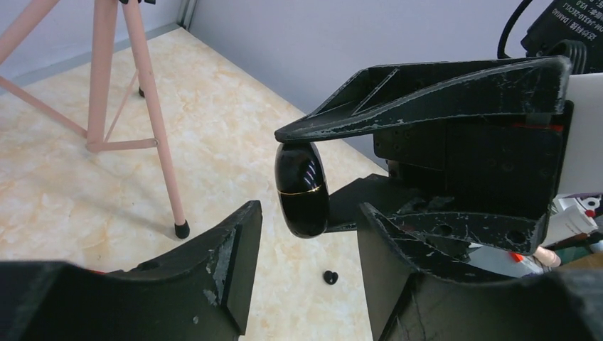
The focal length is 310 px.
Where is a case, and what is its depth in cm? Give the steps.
Position in the image: (302, 188)
Endpoints: (293, 144), (312, 237)
Span in the image = √((312 − 293)² + (237 − 144)²) = 95 px
Physical span ≈ 4.5 cm
Depth = focal length × physical span / span in the image = 310 × 4.5 / 95 = 14.7 cm
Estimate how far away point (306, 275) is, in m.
0.515
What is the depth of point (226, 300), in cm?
8.6
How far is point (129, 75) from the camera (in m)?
0.587
